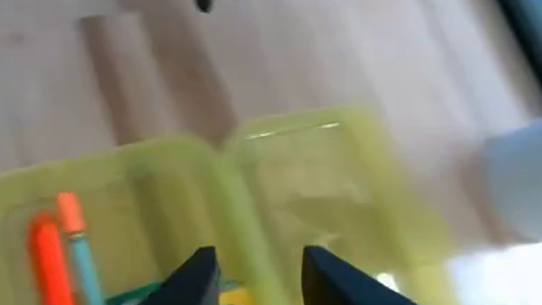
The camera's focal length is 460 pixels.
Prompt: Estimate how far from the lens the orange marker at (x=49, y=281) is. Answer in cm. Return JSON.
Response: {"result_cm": 23.9}

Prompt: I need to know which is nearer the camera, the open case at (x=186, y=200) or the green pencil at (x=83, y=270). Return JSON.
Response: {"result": "green pencil"}

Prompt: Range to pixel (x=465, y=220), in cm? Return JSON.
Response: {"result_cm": 39.6}

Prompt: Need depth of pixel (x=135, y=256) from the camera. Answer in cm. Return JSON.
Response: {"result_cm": 27.0}

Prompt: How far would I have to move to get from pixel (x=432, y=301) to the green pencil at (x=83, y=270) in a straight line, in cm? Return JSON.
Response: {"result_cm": 25.7}

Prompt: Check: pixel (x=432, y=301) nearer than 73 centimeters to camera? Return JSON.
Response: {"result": true}

